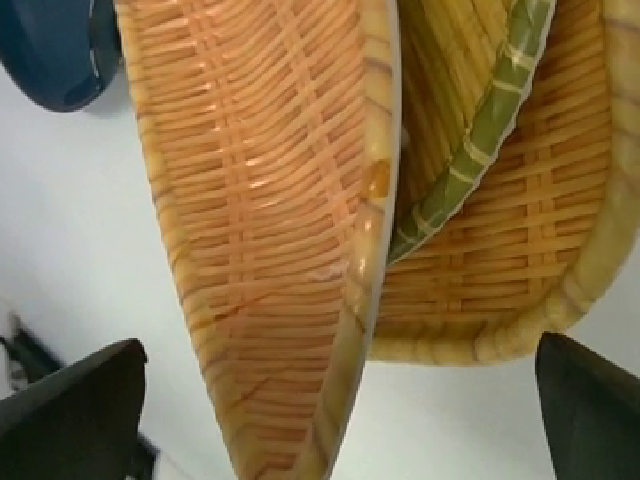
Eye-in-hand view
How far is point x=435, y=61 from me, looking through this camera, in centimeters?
Approximately 17.6 cm.
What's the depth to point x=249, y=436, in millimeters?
Approximately 166 mm.
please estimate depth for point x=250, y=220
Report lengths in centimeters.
Approximately 20.6 cm.
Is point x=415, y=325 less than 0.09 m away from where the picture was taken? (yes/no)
No.
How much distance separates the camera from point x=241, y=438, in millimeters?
Approximately 166 mm.
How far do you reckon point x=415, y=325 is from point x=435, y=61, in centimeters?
Approximately 7.3 cm.
